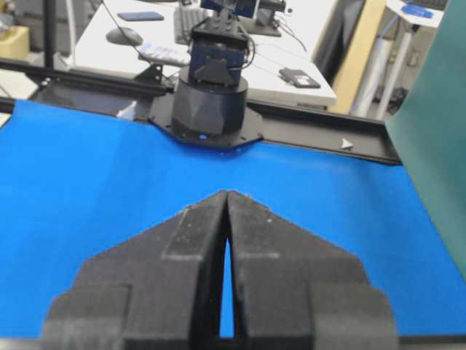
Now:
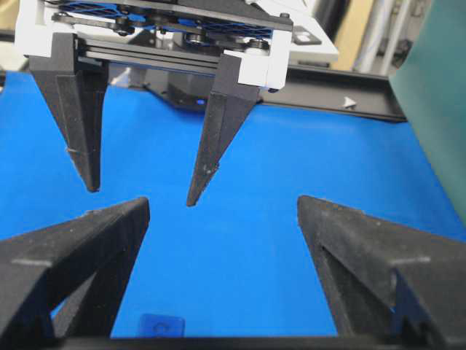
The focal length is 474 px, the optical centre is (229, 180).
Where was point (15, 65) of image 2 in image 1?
[24, 94]
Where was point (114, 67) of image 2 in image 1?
[121, 100]
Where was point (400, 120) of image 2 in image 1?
[396, 163]
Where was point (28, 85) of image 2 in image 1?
[36, 114]
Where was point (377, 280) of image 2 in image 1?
on the gripper
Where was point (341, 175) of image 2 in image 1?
[338, 213]
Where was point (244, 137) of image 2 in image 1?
[244, 173]
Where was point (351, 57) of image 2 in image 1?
[348, 101]
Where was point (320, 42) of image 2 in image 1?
[319, 86]
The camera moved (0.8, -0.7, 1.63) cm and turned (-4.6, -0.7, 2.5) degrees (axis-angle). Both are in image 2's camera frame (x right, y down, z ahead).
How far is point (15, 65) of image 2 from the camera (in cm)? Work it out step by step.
Match in image 1: (24, 94)
Lens distortion: small
With the camera's turn undone = (24, 94) rotated by (4.6, 0.7, -2.5) degrees = (23, 64)
Parallax in x = 23 - 15 = 8 px, too small to triangulate
Estimated depth ≈ 77.7 cm
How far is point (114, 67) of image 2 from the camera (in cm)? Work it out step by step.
Match in image 1: (121, 100)
Lens distortion: small
With the camera's turn undone = (121, 100) rotated by (4.6, 0.7, -2.5) degrees = (121, 65)
Parallax in x = 121 - 114 = 7 px, too small to triangulate
Estimated depth ≈ 81.4 cm
